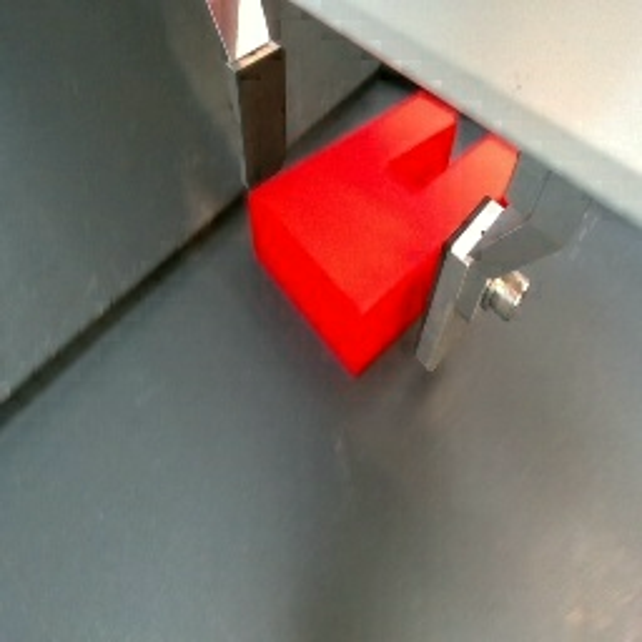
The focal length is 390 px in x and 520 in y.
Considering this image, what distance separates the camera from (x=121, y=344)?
0.14 m

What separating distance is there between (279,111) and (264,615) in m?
0.13

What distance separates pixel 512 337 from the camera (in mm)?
147

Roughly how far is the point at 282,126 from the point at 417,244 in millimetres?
66

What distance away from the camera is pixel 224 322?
14.9cm

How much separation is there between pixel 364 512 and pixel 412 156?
0.12 m

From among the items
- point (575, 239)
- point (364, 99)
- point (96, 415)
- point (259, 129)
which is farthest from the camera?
point (364, 99)

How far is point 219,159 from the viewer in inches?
6.73

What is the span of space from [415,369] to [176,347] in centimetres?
8.6

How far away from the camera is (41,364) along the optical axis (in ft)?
0.42

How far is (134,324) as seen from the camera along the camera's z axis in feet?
0.49

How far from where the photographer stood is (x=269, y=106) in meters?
0.15

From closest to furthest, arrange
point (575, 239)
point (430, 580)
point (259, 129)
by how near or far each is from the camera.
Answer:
point (430, 580) < point (259, 129) < point (575, 239)

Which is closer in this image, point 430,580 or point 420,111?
point 430,580

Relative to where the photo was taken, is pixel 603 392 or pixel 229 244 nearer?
pixel 603 392

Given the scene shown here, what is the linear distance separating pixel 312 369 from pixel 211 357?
0.04 m

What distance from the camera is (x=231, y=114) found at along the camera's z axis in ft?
0.58

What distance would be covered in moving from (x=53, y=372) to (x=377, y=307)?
0.369ft

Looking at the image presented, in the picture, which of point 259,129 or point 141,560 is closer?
point 141,560

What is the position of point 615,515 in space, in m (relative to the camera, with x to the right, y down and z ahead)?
(0.088, 0.042, 0.114)

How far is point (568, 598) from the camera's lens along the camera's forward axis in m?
0.10

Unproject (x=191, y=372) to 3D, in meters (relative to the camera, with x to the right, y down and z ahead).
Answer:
(-0.043, 0.013, 0.138)

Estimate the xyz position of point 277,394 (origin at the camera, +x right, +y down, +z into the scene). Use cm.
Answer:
(-1.2, 1.8, 13.3)
